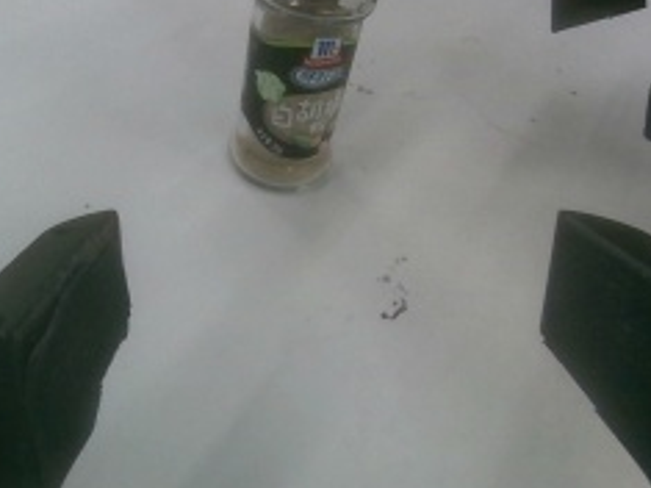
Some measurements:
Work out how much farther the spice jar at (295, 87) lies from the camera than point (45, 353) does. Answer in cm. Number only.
13.4
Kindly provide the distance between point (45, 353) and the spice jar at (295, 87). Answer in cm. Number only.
15.1
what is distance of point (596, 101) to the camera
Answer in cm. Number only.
33.9
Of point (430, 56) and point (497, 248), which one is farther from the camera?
point (430, 56)
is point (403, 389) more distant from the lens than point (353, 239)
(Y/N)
N
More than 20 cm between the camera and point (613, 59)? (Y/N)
Y
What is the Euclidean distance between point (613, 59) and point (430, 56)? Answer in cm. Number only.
12.7
